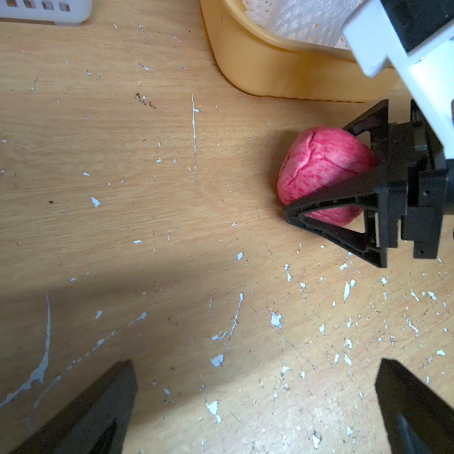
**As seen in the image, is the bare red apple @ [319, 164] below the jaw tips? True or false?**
false

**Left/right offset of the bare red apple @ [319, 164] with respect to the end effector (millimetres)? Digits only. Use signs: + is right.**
48

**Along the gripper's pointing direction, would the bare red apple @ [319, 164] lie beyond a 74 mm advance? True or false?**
true

